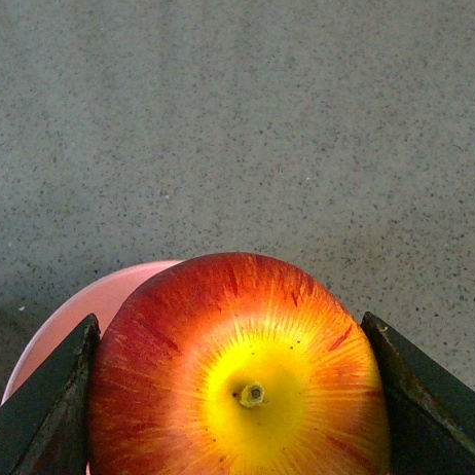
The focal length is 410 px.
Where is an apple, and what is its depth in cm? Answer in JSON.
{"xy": [233, 367], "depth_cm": 8.0}
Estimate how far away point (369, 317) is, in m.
0.095
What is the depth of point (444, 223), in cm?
26.7
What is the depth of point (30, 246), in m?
0.251
